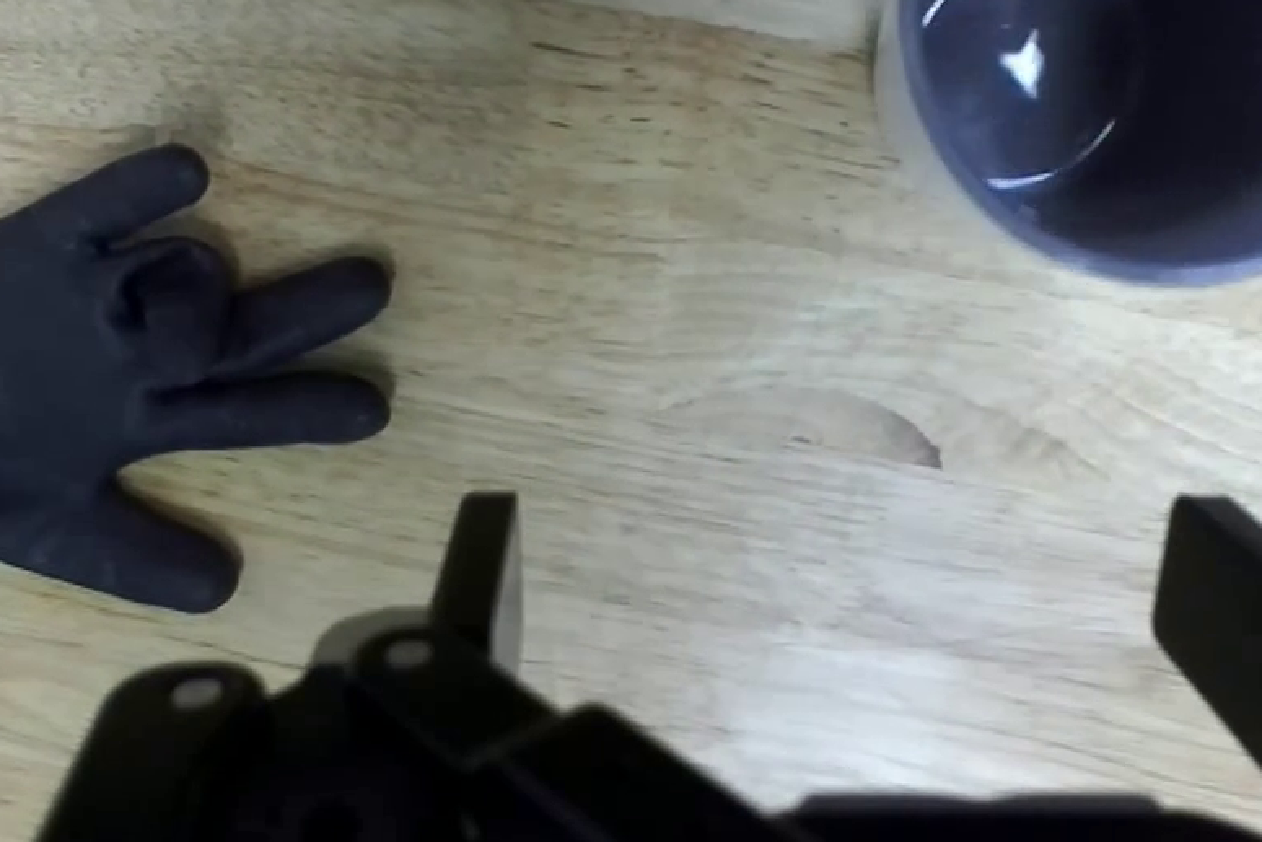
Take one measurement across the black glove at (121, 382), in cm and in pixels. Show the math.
Actual span ≈ 10.9 cm
Endpoints: (11, 564), (205, 244)
Span in pixels = √((205 - 11)² + (564 - 244)²) = 374 px
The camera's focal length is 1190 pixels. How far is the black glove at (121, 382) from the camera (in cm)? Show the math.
Depth = focal length × actual span / span in pixels = 1190 × 10.9 / 374 = 34.7 cm
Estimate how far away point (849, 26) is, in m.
0.299
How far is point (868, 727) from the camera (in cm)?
33.7
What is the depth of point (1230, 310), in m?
0.301
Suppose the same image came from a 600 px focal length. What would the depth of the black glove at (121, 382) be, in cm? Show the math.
Depth = focal length × actual span / span in pixels = 600 × 10.9 / 374 = 17.5 cm
